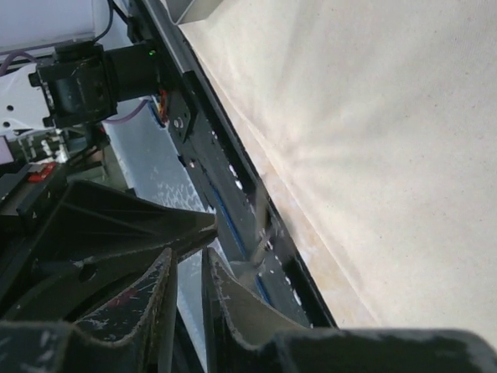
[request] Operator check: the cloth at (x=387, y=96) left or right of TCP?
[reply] Going by the photo, right.
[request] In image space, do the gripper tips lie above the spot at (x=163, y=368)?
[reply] Yes.
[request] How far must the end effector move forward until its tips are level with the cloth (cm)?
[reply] Approx. 7.8 cm.
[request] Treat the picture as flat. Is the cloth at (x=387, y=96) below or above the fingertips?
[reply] The cloth at (x=387, y=96) appears above the fingertips in the picture.
